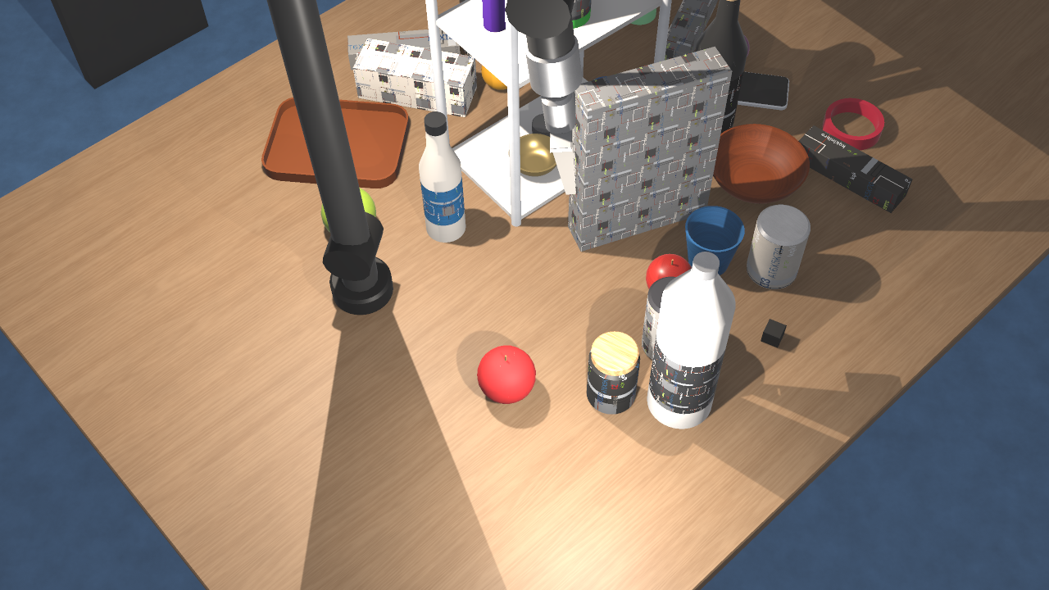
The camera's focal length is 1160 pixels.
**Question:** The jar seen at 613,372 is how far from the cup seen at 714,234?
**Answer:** 0.34 meters.

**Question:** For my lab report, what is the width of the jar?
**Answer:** 0.06 meters.

